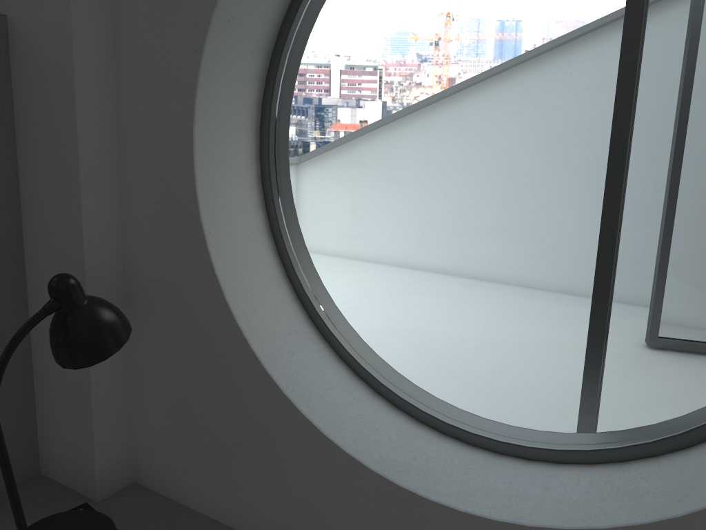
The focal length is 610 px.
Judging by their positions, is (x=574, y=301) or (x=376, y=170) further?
(x=376, y=170)

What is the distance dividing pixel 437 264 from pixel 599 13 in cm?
1731

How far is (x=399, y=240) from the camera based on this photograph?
2189cm

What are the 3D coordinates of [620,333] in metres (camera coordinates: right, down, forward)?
(15.12, 4.92, 34.58)

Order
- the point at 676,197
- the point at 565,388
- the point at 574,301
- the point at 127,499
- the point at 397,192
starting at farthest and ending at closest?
the point at 676,197 → the point at 397,192 → the point at 574,301 → the point at 565,388 → the point at 127,499

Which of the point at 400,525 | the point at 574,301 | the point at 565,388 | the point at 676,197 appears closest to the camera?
the point at 400,525

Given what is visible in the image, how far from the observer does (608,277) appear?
58.2 feet

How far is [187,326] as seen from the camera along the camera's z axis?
65.3 inches

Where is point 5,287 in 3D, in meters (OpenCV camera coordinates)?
(-0.99, 0.12, 1.74)

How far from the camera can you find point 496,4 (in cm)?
3080

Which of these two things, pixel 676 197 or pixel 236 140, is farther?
pixel 676 197

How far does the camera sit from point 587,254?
66.4 ft

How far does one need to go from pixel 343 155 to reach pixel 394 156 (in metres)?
1.80

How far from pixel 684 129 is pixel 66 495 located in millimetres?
37094

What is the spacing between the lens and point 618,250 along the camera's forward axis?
33513 mm

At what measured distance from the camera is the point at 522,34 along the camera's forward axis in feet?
102

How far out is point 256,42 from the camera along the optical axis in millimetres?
1622

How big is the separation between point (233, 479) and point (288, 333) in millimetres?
420

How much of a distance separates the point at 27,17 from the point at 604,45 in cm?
2062

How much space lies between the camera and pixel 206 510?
5.69 feet

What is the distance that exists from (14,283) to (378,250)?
20292 millimetres

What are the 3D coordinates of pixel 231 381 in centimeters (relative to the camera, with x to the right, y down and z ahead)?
(-32, 35, 160)

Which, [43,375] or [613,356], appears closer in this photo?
[43,375]
